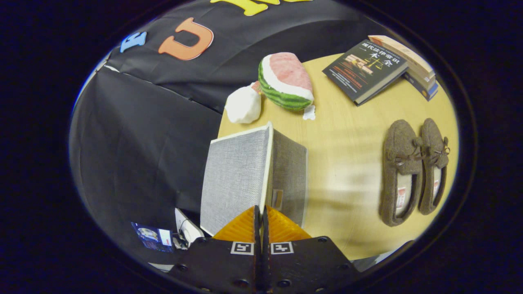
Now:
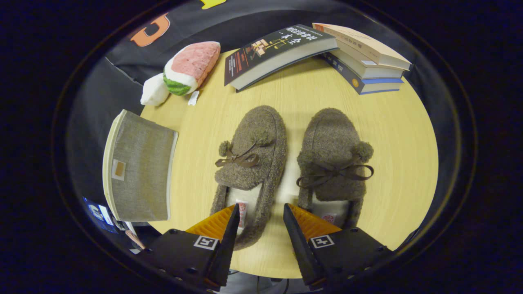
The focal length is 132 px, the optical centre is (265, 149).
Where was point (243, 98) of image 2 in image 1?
[367, 111]
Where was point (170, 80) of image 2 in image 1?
[285, 94]
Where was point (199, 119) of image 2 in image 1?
[332, 133]
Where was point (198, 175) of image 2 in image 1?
[350, 185]
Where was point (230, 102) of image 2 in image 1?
[356, 115]
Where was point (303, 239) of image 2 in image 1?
on the gripper
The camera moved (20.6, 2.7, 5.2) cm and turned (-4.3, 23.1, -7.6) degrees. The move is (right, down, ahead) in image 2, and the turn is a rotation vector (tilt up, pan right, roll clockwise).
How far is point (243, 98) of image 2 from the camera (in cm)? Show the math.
Same point in image 1: (367, 111)
Lens distortion: too large to triangulate
Depth: about 26.9 cm
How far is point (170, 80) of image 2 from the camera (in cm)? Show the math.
Same point in image 1: (285, 94)
Lens distortion: too large to triangulate
Depth: about 23.7 cm
